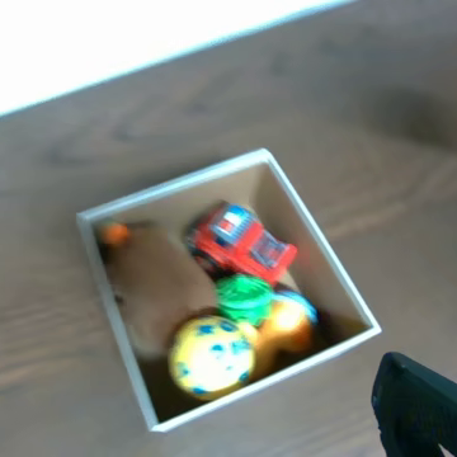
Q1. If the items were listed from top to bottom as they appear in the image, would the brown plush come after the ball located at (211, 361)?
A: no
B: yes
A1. A

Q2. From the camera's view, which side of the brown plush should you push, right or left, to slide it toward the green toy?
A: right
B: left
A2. B

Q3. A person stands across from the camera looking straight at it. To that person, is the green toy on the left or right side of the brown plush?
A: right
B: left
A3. B

